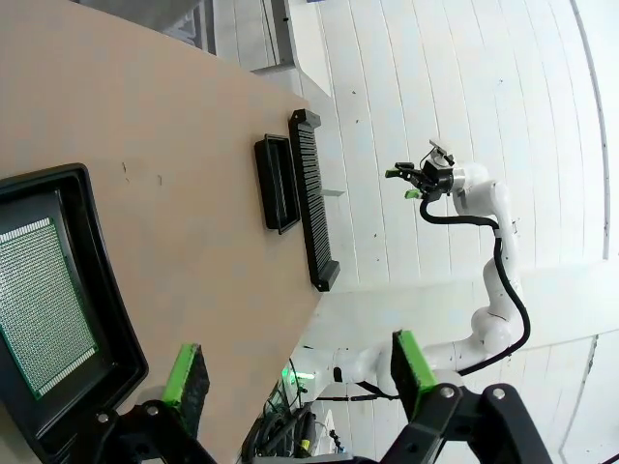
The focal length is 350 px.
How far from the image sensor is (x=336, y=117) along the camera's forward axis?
1.959m

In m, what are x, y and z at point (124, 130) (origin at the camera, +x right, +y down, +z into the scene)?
(-0.184, -0.105, 0.304)

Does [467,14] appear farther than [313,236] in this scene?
Yes

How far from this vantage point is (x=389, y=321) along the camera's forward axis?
7.005 feet

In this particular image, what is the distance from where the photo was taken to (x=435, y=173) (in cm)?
84.6

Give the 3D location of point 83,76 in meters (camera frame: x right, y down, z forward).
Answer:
(-0.202, -0.143, 0.245)

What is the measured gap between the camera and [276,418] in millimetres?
878

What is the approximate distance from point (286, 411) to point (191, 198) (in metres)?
0.824

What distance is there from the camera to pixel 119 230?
0.295 metres

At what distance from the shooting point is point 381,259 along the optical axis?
2.080 m

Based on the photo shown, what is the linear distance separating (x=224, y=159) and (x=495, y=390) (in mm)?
490

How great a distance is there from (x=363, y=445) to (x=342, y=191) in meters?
2.090

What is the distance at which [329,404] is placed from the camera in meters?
2.461

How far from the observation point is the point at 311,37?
1225mm

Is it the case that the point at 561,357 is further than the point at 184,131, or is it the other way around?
the point at 561,357

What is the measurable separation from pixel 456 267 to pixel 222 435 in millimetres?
1866

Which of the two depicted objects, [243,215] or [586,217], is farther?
[586,217]

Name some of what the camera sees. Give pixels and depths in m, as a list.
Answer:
- filled tray (107, 320): 0.256 m
